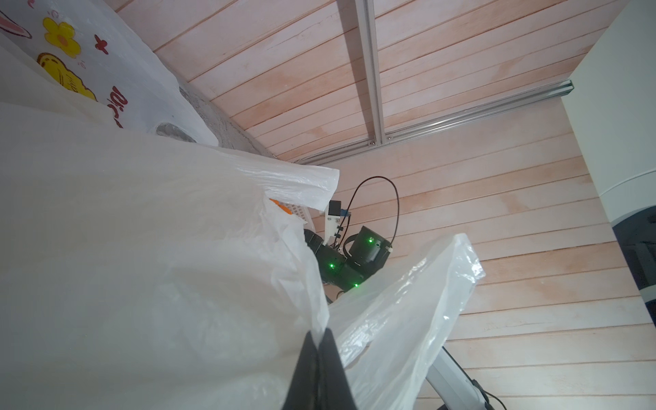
What is the distance between the camera and the spot at (418, 56) (cm)? A rough figure will do.
It's 55 centimeters away.
From the camera, how far is the spot at (374, 55) (cm)? A rough figure will do.
48 centimeters.
Kindly provide the distance between the spot at (407, 114) and the spot at (374, 55). In cm, please. A rough figure will do.
roughly 31 centimeters
What's the camera's distance to the spot at (98, 99) (cm)? A rough figure will do.
Approximately 28 centimeters.
What's the distance to the spot at (590, 247) from the camera position (cm)? A rough figure will do.
Depth: 64 centimeters.
Say the depth of the spot at (579, 360). In cm, please. A rough figure will do.
Its depth is about 61 centimeters.
What's the distance to the spot at (470, 177) from the camera position (cm)? A rough figure will do.
75 centimeters or so.
Along the viewing direction, how far away is the spot at (407, 114) (cm)? A rough figure will do.
74 centimeters.
